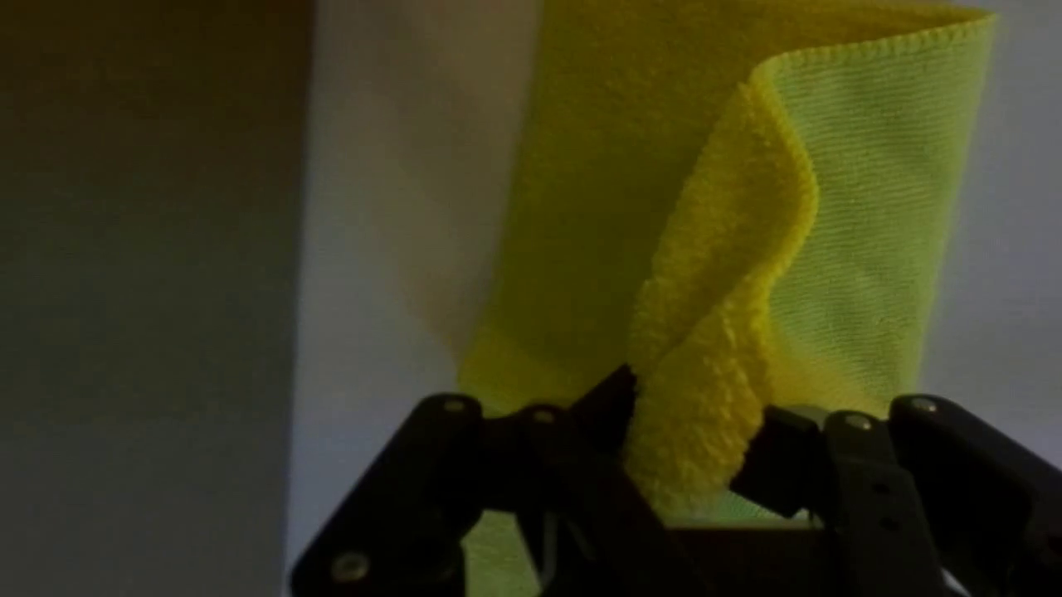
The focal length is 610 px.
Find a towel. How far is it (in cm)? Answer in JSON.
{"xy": [742, 143], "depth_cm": 14.3}
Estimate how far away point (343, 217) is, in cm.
25.7
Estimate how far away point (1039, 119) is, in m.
0.15
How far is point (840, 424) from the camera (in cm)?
12.2
